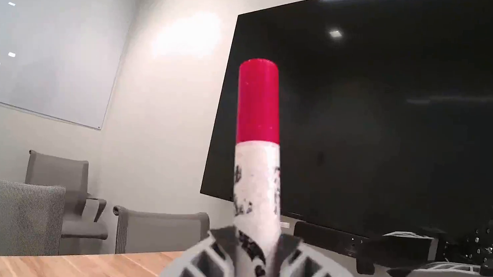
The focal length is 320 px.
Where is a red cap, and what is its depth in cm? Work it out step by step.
Location: (257, 74)
Opposite edges: (257, 58), (257, 140)
Size in the image = 140 - 58 = 82 px
Real size: about 3.2 cm
Depth = focal length * real size / size in the image = 320 * 3.2 / 82 = 12.5 cm
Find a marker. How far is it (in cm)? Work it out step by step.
Location: (257, 136)
Opposite edges: (237, 236), (279, 235)
Size in the image = sqrt((279 - 237)^2 + (236 - 235)^2) = 42 px
Real size: about 1.5 cm
Depth = focal length * real size / size in the image = 320 * 1.5 / 42 = 11.4 cm
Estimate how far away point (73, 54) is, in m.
2.334
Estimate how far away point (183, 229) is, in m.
1.294
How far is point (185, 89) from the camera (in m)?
2.019
